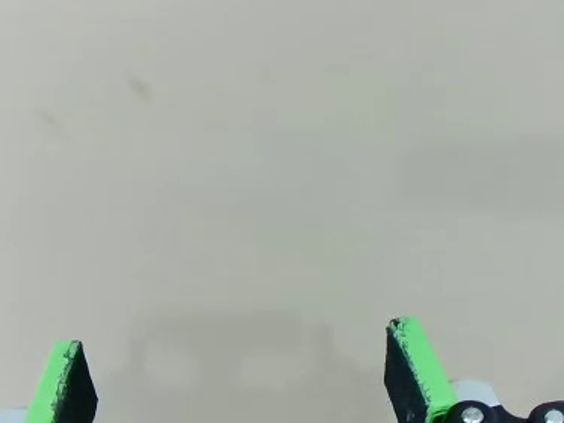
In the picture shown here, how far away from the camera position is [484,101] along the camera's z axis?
290 millimetres

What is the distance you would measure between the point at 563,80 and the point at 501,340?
15.3 cm

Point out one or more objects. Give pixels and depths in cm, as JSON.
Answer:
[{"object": "bare tan table", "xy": [268, 91], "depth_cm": 29.9}]

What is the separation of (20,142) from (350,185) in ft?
0.651

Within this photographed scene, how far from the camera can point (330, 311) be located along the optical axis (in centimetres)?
28.1

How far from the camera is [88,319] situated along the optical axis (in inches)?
11.40

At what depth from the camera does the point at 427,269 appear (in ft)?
0.920

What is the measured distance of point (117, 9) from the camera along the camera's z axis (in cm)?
31.3

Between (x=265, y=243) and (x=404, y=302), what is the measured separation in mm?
79

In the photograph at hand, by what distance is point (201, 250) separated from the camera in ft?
0.952

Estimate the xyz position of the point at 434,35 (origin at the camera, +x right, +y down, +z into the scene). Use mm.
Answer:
(89, -100, 296)

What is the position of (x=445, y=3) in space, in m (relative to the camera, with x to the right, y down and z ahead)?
(0.098, -0.122, 0.299)

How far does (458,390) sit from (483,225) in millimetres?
190

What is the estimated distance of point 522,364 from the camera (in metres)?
0.269

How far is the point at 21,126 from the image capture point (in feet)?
1.012
